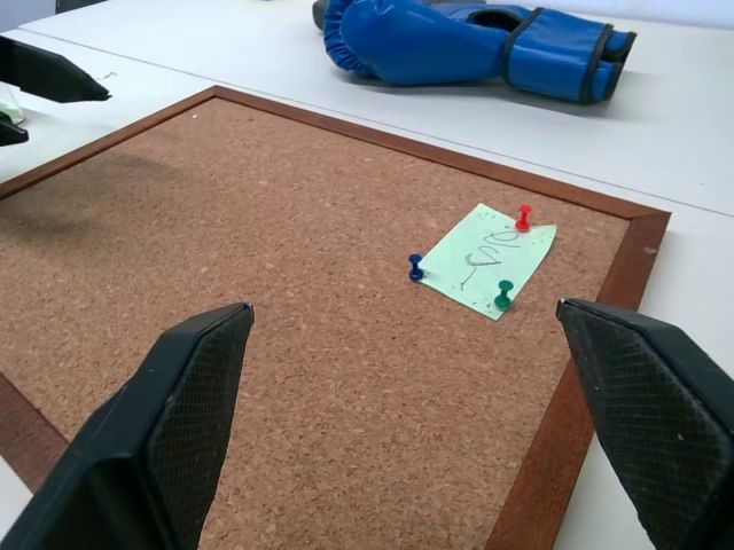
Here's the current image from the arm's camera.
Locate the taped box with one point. not visible
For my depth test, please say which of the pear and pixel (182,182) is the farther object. not in this picture
